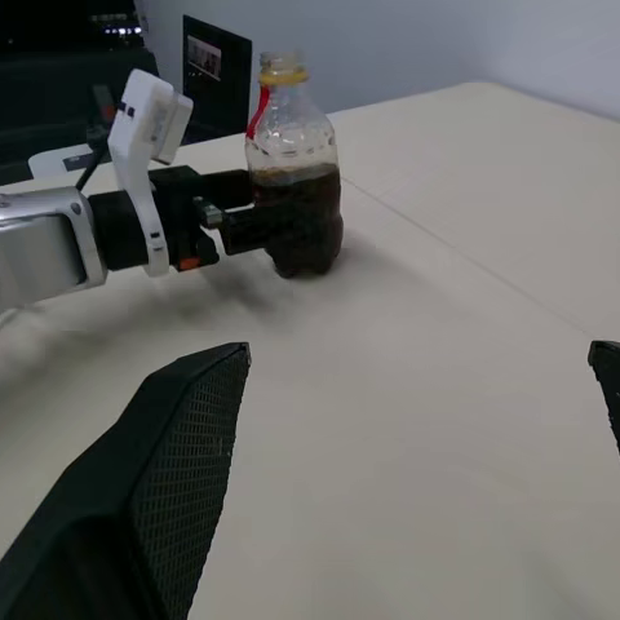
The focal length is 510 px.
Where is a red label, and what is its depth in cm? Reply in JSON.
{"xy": [265, 89], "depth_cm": 33.9}
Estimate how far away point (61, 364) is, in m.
0.33
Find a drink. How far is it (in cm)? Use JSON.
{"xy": [308, 244], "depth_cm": 38.1}
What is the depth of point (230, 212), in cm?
35.8
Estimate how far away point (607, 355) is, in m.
0.10
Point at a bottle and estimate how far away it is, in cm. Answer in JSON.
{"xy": [291, 136], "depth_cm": 34.4}
